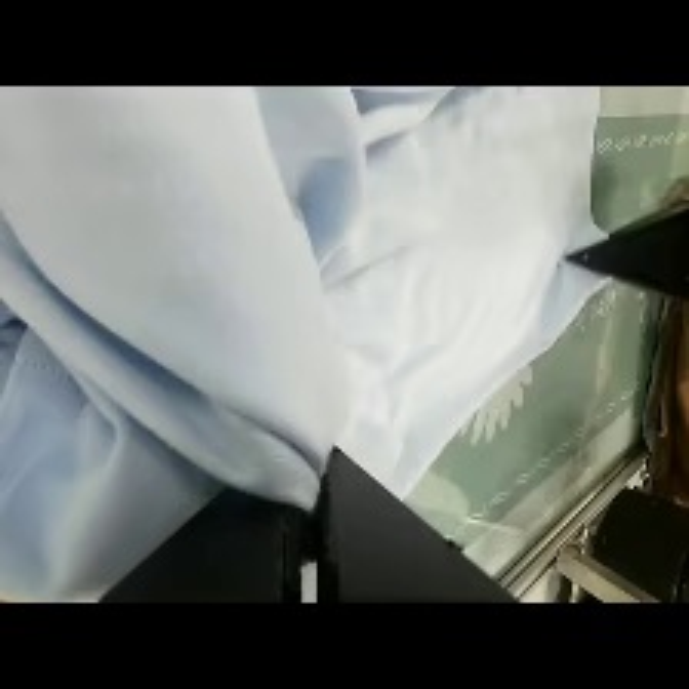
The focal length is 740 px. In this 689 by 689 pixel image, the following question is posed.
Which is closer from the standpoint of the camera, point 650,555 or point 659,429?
point 650,555

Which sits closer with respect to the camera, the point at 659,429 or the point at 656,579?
the point at 656,579

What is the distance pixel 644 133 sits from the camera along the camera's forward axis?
55.2 centimetres

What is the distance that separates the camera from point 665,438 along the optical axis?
0.751 metres

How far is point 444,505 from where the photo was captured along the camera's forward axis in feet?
1.450

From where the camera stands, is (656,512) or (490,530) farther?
(656,512)

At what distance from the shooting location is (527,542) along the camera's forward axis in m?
0.564

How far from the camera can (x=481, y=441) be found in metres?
0.461

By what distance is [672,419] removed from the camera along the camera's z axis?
29.24 inches

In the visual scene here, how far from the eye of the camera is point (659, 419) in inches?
29.33

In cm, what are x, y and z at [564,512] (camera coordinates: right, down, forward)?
(20.4, 13.1, 61.9)

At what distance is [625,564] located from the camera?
0.604 metres

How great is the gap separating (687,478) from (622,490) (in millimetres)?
135

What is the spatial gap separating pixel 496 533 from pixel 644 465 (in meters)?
0.318

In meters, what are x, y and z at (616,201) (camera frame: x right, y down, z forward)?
(0.216, -0.114, 0.541)

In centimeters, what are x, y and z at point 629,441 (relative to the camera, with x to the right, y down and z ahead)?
(30.3, 8.4, 72.7)

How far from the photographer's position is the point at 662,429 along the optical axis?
0.747 metres

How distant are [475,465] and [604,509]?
0.852 feet

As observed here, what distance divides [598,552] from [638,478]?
15.0 cm

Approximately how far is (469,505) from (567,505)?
0.641 feet

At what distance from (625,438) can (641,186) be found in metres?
0.257
